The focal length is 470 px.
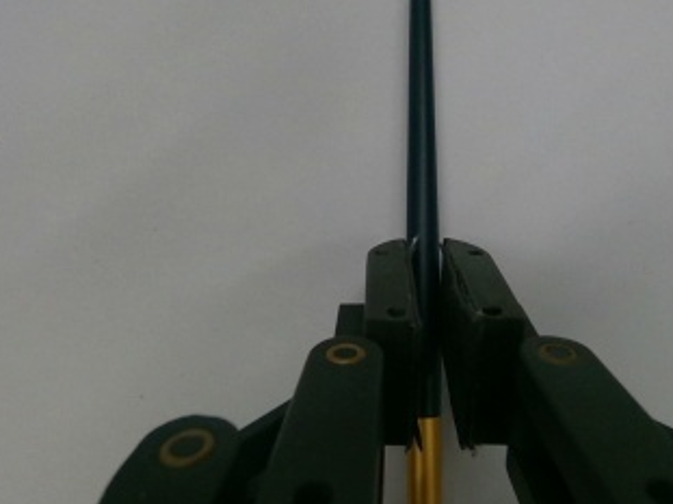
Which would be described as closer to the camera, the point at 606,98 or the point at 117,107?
the point at 606,98

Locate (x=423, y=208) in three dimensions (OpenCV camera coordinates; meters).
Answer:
(0.020, -0.010, 0.106)

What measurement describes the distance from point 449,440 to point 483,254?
37 millimetres

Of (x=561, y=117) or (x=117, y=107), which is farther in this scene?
(x=117, y=107)

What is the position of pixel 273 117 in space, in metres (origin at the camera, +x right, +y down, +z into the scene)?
(-0.016, -0.034, 0.122)

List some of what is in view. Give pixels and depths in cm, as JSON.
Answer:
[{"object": "thin dark stick", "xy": [420, 124], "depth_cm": 11.4}]

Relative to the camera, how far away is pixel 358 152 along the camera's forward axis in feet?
0.384

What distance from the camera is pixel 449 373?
0.085 metres

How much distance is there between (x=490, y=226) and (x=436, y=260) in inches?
0.86

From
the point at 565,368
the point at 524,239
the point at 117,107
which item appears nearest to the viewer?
the point at 565,368

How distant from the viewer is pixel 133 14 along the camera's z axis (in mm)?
133

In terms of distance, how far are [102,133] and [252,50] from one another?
45 millimetres

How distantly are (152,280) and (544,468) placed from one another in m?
0.098

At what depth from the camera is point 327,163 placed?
118mm

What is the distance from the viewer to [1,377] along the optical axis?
0.125 metres

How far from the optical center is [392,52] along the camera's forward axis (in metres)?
0.119

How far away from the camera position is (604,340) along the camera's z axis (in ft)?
0.332

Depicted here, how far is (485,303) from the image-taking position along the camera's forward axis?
73 mm
